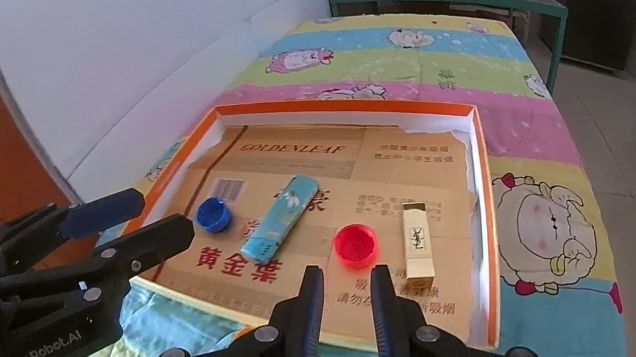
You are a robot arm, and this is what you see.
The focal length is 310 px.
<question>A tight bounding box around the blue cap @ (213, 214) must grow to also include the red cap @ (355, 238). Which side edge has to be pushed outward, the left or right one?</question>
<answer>Right.</answer>
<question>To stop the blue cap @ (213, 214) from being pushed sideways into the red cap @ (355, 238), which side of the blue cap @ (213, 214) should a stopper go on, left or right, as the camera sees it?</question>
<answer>Right.</answer>
